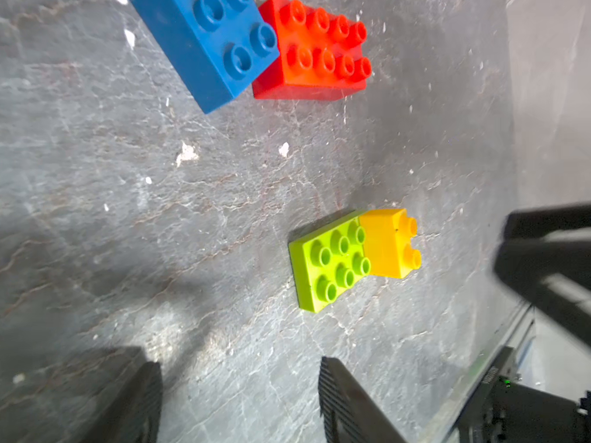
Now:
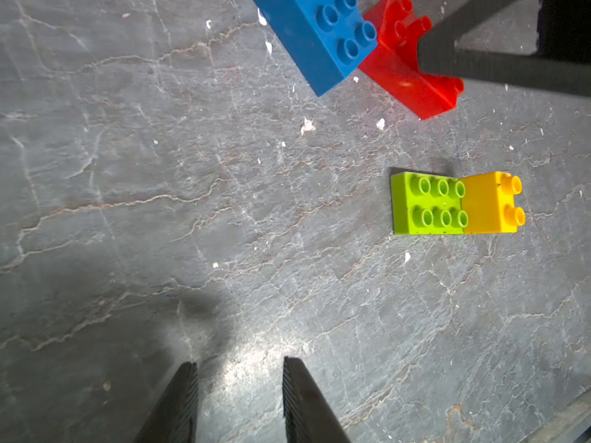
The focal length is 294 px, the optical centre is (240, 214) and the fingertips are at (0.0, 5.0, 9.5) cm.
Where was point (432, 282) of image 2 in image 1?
[330, 326]
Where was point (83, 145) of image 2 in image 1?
out of view
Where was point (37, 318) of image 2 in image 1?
out of view
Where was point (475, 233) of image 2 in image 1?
[376, 274]
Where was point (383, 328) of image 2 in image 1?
[274, 393]
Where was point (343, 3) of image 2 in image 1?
out of view
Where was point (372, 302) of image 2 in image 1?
[263, 367]
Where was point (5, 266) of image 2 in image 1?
out of view
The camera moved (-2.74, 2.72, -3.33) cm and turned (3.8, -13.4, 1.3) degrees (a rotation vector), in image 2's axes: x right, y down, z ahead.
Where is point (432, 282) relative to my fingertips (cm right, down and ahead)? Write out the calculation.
In image 1: (330, 326)
Lens distortion: small
With the camera's turn undone = (330, 326) rotated by (-3.8, 13.4, -1.3) degrees = (420, 360)
Disparity in y = 360 − 282 = 78 px
Pixels from centre = 360 − 214 = 146 px
Depth = (focal length × move down − pixels from centre × move ahead) ÷ disparity = (294 × 2.72 − 146 × (-3.33)) ÷ 78 = (799.68 − (-486.18)) ÷ 78 = 1285.86 ÷ 78 = 16.5 cm
Right of the camera ≈ 10.8 cm
Down from the camera ≈ 3.6 cm
Offset = (right, down, depth) − fingertips = (10.8, 3.6, 16.5) − (0.0, 5.0, 9.5) = (10.8, -1.4, 7.0) cm
Is that point where the fingertips would close? no
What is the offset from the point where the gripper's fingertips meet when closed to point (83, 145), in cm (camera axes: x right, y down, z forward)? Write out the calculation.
In image 1: out of view, so can't triangulate
Depth ≈ 10.2 cm
Right of the camera ≈ -5.4 cm
Down from the camera ≈ -2.2 cm
Offset = (right, down, depth) − fingertips = (-5.4, -2.2, 10.2) − (0.0, 5.0, 9.5) = (-5.4, -7.2, 0.7) cm
Is that point where the fingertips would close? no
